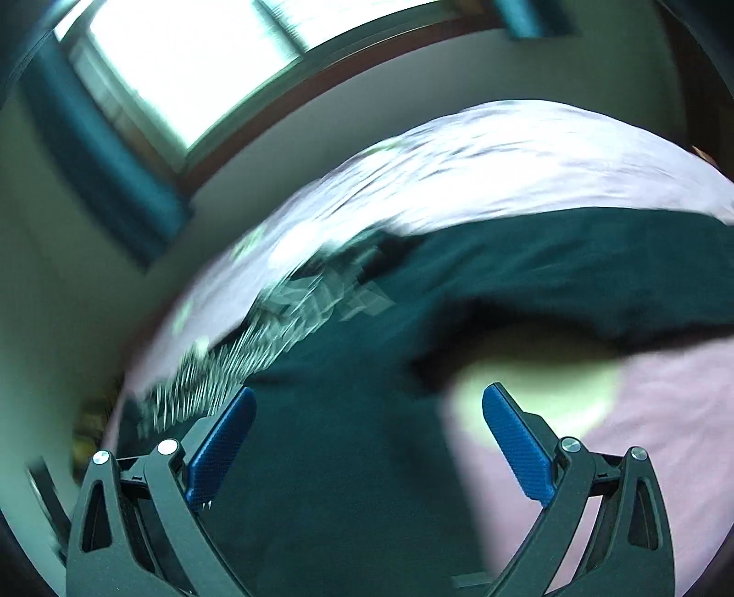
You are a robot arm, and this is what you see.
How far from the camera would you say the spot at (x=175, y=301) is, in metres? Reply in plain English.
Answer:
Roughly 0.739 meters from the viewpoint.
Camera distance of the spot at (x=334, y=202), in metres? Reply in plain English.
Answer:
It's about 0.488 meters away.
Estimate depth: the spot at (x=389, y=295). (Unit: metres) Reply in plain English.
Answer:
Roughly 0.257 meters from the viewpoint.
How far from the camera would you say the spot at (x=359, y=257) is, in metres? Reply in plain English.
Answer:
Around 0.317 meters.
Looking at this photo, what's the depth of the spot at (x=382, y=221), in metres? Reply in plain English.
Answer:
Somewhere near 0.346 meters.
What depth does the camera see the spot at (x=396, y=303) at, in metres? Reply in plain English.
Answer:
Roughly 0.246 meters.
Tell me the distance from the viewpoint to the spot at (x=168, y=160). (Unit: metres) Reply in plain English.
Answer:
0.651 meters.
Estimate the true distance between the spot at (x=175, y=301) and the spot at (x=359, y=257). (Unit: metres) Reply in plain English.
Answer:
Around 0.736 meters.
